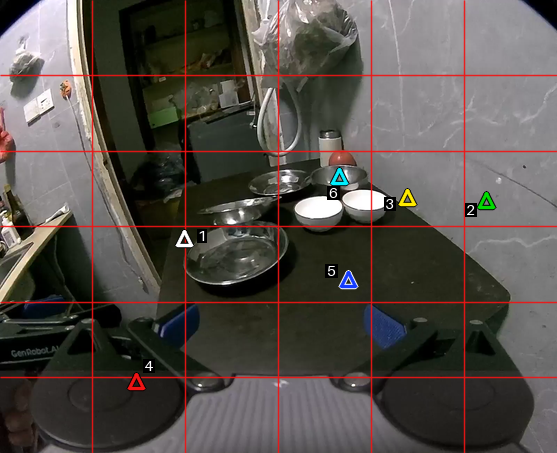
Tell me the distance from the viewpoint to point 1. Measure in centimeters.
Its depth is about 50.4 centimetres.
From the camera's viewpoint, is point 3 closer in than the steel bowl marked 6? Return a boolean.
True
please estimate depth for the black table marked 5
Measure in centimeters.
It's roughly 34.7 centimetres from the lens.
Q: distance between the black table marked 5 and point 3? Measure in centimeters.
Somewhere around 25.8 centimetres.
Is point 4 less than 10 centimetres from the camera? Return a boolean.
True
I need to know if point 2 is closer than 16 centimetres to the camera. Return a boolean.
False
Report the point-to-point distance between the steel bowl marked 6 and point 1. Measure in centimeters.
Straight line: 37.1 centimetres.
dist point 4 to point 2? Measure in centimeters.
They're about 41.5 centimetres apart.
